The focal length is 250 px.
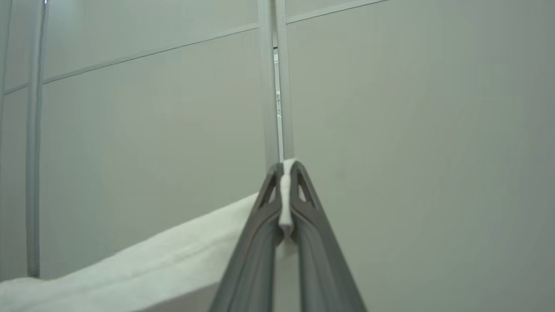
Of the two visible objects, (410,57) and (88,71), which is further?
(88,71)

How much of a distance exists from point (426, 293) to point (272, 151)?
47.1cm

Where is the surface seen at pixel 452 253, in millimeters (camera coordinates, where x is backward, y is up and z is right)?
(-542, -211, 380)

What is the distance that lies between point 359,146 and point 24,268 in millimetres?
1161

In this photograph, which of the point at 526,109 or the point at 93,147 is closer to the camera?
the point at 526,109

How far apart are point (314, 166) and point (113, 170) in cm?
61.4

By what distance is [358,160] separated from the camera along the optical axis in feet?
2.001

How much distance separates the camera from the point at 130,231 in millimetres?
752

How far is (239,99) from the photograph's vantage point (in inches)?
27.06

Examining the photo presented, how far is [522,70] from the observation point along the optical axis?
0.527m

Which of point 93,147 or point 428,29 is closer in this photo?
point 428,29

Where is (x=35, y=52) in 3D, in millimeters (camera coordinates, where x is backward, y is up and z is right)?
(-919, 388, -906)

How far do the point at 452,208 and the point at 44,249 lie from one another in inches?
45.53

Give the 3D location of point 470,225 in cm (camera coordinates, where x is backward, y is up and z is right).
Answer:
(-53.7, -15.1, 41.5)

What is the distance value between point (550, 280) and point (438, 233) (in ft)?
0.752

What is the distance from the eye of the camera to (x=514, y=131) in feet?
1.721

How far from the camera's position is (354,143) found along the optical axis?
0.614 m

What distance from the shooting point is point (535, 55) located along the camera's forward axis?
1.710ft

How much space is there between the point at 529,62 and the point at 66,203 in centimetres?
131.8

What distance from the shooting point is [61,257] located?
0.792m

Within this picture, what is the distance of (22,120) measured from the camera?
91.3 cm
